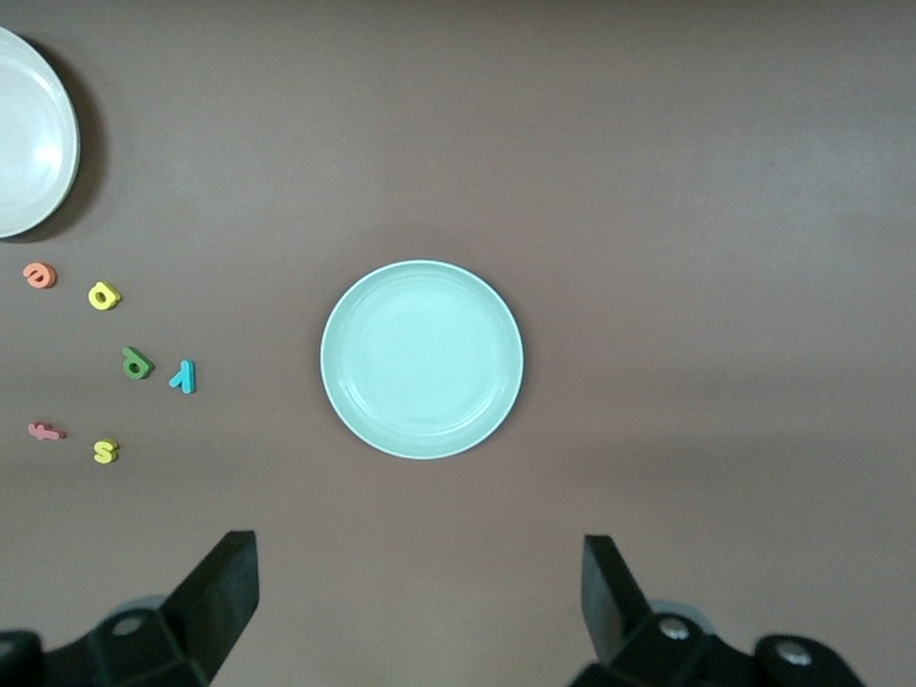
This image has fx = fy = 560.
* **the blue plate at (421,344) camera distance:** 22.0 inches.
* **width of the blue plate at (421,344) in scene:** 7.8 inches.
